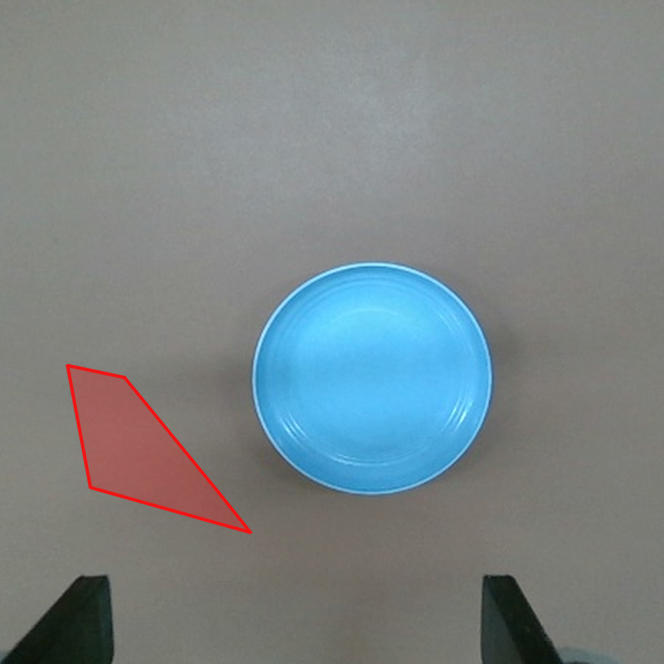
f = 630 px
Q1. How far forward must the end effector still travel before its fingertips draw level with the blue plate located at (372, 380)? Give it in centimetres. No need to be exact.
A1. Roughly 37 cm ahead of the tips.

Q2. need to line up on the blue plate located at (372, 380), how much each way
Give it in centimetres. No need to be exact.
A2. That's 4 cm to the right and 0 cm up.

